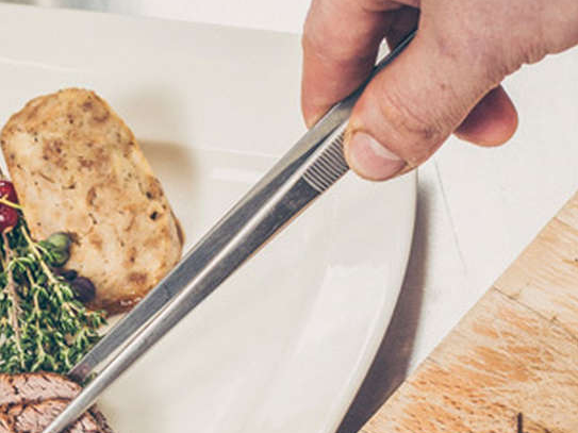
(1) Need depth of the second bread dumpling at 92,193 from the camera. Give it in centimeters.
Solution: Approximately 52.6 centimeters
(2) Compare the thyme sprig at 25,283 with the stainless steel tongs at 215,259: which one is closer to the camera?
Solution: The stainless steel tongs
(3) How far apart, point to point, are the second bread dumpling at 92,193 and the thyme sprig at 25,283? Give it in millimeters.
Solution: Approximately 37 millimeters
